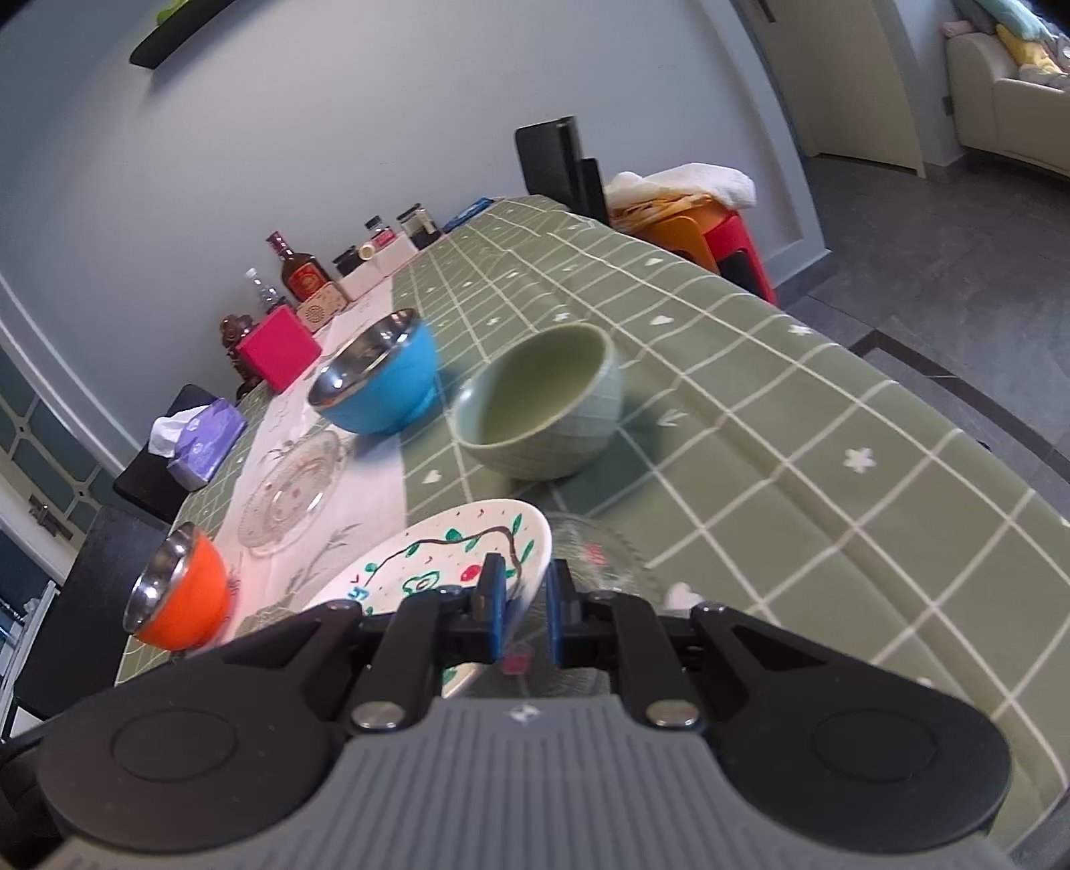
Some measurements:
> Pushing the orange steel-lined bowl located at x=180, y=599 from its right side in the image, would it travel toward the edge or the middle of the photo?
the edge
> If you swept your gaze across the photo from one side edge to the other, which edge, left or right, should you start from to reach the pink box located at x=280, y=349 as early as possible?
left
